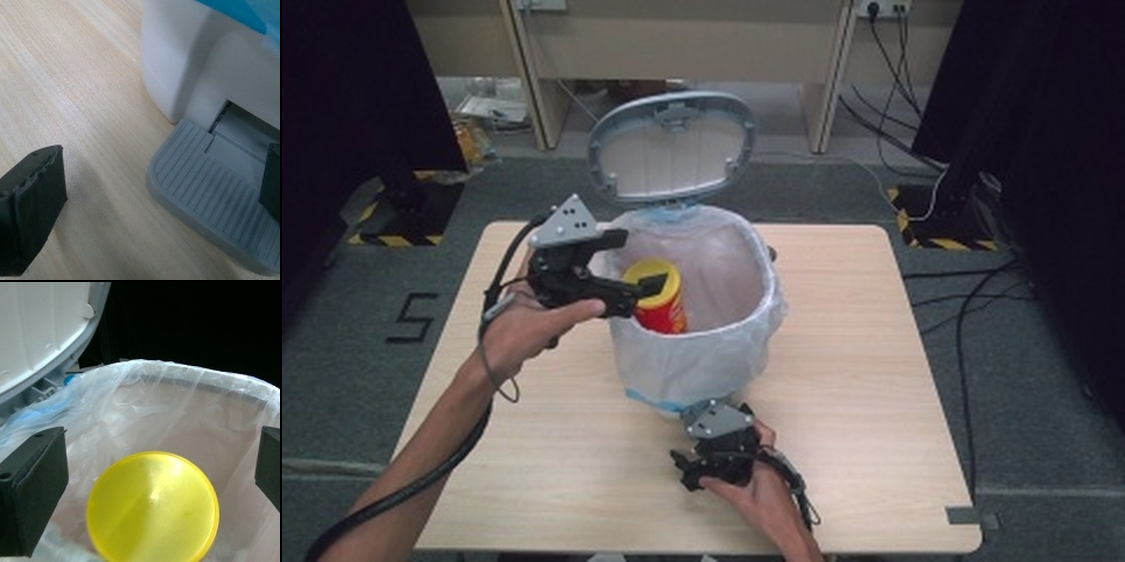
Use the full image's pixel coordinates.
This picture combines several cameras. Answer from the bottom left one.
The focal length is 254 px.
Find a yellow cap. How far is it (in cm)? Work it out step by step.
Pixel: (153, 506)
Edge pixels: (86, 506), (218, 506)
Size in the image = 218 - 86 = 132 px
Real size ≈ 7.1 cm
Depth = focal length * real size / size in the image = 254 * 7.1 / 132 = 13.7 cm
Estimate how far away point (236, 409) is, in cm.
23.6
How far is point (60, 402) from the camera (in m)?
0.20
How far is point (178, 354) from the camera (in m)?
0.81
